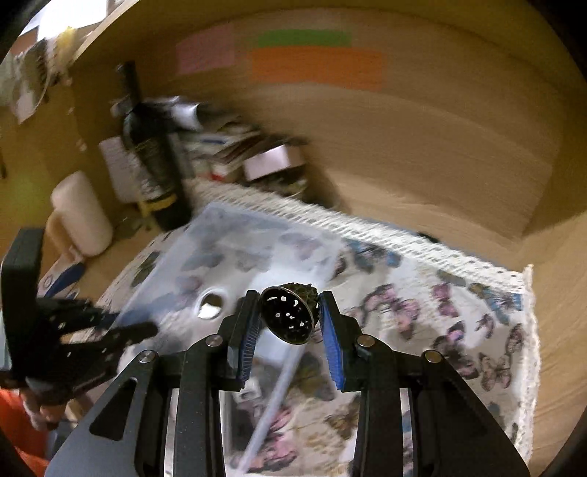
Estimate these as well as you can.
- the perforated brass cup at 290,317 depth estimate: 11.3 centimeters
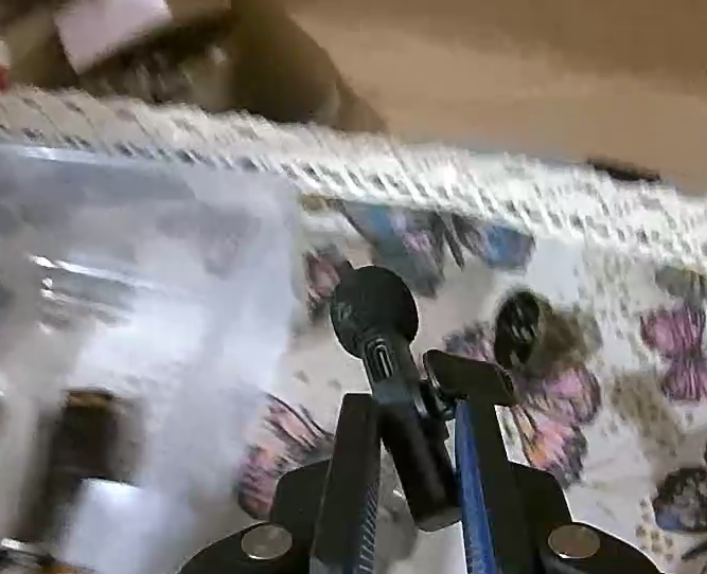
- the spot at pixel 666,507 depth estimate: 20.6 centimeters
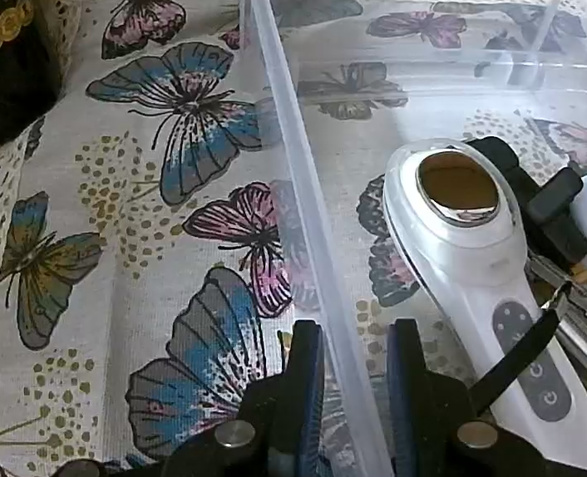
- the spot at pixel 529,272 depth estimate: 16.1 centimeters
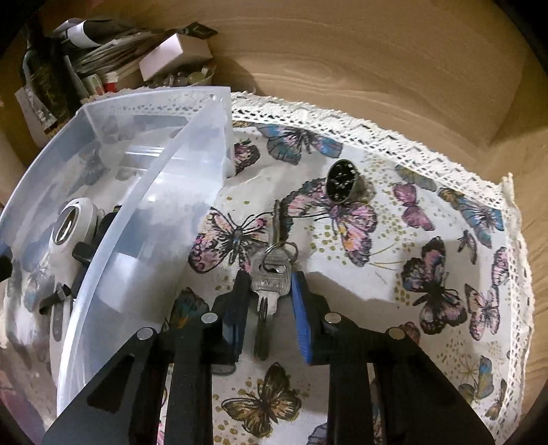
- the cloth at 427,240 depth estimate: 14.1 centimeters
